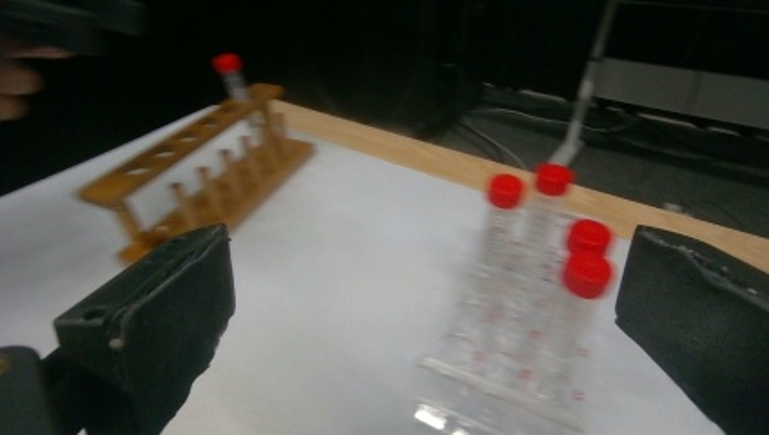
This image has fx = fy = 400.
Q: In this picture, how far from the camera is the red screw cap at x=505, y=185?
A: Looks like 21.8 cm.
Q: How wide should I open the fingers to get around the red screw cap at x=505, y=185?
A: I'd say 1.7 cm.
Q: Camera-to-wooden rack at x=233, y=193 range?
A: It's about 39.2 cm away.
